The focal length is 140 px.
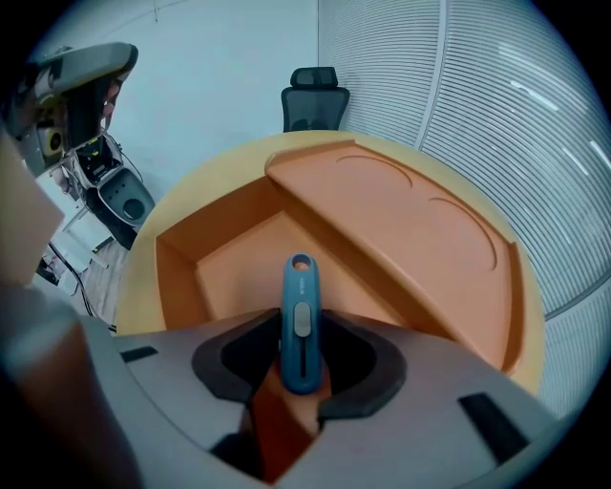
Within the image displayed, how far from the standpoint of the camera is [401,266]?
7.7cm

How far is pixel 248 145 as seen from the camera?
41.5cm

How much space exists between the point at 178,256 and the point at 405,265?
0.20m

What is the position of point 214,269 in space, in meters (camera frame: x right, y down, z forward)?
(-0.099, 0.030, 0.140)

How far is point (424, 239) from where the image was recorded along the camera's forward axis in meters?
0.09

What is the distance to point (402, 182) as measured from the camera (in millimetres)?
130

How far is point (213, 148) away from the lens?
1.18m

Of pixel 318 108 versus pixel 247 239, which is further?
pixel 318 108

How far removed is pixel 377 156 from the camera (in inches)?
6.41

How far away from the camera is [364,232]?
0.09m

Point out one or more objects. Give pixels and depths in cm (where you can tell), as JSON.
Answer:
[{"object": "knife", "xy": [300, 325], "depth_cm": 8.9}, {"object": "tray floor", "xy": [239, 263]}]

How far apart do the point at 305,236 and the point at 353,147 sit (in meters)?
0.15

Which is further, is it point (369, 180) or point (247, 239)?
point (247, 239)

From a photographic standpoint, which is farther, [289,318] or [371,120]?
[371,120]

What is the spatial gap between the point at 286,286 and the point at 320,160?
0.454ft

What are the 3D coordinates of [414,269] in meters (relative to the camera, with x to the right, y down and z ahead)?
(0.067, 0.017, 0.075)

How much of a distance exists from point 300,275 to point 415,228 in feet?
0.32

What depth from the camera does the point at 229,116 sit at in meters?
1.02
